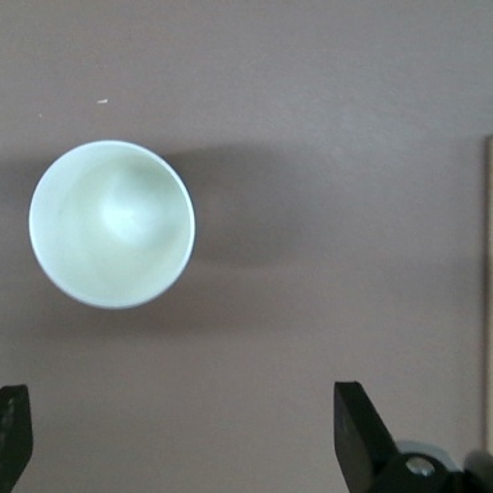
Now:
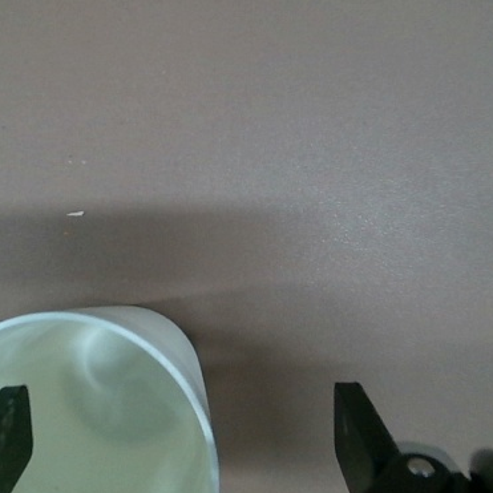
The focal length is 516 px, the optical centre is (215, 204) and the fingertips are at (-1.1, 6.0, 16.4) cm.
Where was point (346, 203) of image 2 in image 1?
[280, 88]
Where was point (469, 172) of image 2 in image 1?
[361, 65]
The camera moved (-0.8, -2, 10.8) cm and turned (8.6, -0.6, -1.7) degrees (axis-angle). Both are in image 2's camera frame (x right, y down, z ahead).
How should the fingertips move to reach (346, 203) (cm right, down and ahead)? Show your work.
Same point in image 1: (280, 88)
Lens distortion: small
Corrected for the turn = (280, 88) rotated by (-8.6, 0.6, 1.7) degrees = (286, 169)
Parallax in x = 286 - 346 = -60 px
Pixels from centre = 286 - 215 = 71 px
Depth = (focal length * move right - pixels from centre * move ahead) / parallax = (516 * (-0.8) - 71 * 10.8) / (-60) = (-412.8 - 766.8) / (-60) = -1179.6 / (-60) = 19.7 cm
Right of the camera = (x - centre x) * depth / focal length = (346 - 215) * 19.7 / 516 = 5.0 cm
Down from the camera = (y - centre y) * depth / focal length = (203 - 204) * 19.7 / 516 = 0.0 cm
Offset = (right, down, depth) - fingertips = (5.0, 0.0, 19.7) - (-1.1, 6.0, 16.4) = (6.1, -6.0, 3.3) cm
Would closing now pinch that exact spot? no
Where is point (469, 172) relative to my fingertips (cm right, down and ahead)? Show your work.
Same point in image 1: (361, 65)
Lens distortion: small
Corrected for the turn = (361, 65) rotated by (-8.6, 0.6, 1.7) degrees = (366, 149)
Parallax in x = 366 - 469 = -103 px
Pixels from centre = 366 - 215 = 151 px
Depth = (focal length * move right - pixels from centre * move ahead) / parallax = (516 * (-0.8) - 151 * 10.8) / (-103) = (-412.8 - 1630.8) / (-103) = -2043.6 / (-103) = 19.8 cm
Right of the camera = (x - centre x) * depth / focal length = (469 - 215) * 19.8 / 516 = 9.7 cm
Down from the camera = (y - centre y) * depth / focal length = (172 - 204) * 19.8 / 516 = -1.2 cm
Offset = (right, down, depth) - fingertips = (9.7, -1.2, 19.8) - (-1.1, 6.0, 16.4) = (10.8, -7.2, 3.4) cm
Would closing now pinch that exact spot? no
